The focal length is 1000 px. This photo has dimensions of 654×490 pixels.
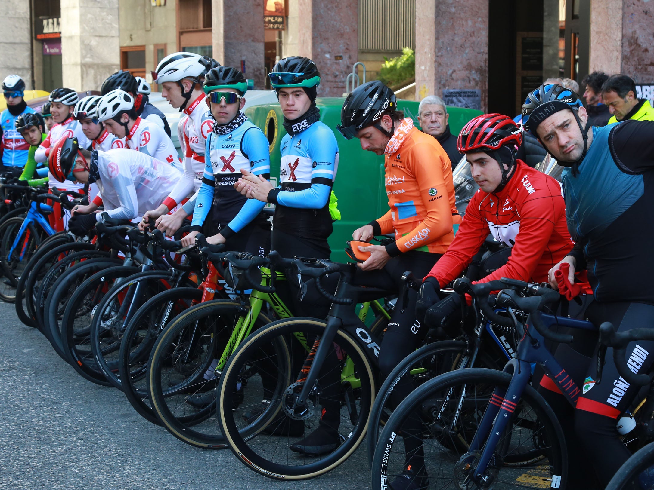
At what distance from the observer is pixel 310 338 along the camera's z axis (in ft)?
16.5

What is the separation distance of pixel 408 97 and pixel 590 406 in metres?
18.6

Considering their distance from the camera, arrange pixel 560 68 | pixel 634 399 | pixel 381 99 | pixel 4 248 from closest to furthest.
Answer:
pixel 634 399 < pixel 381 99 < pixel 4 248 < pixel 560 68

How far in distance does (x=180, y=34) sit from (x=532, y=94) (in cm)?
3001

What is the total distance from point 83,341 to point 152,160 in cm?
144

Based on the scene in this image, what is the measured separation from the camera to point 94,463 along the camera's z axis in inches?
212

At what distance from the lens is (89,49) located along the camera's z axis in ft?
79.1

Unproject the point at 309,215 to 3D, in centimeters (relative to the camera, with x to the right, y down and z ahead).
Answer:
(-10, -17, 581)

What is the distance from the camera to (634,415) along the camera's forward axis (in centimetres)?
403

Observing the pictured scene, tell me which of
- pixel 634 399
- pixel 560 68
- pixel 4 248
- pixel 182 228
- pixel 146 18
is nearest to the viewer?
pixel 634 399

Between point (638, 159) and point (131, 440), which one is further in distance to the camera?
point (131, 440)

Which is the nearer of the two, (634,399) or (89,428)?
(634,399)

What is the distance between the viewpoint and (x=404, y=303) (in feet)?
16.3

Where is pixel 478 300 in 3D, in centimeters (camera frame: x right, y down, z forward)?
(61, 22, 398)

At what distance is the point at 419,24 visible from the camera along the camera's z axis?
46.1 ft

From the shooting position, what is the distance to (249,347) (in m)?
4.86

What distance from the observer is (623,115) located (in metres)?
7.56

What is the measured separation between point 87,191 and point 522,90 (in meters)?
14.1

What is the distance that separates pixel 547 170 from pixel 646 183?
2.35 meters

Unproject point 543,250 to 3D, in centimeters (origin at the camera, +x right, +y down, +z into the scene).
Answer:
(98, 3, 450)

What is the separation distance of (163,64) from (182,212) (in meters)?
1.37

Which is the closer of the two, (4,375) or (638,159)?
(638,159)

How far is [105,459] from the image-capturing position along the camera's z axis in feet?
17.9
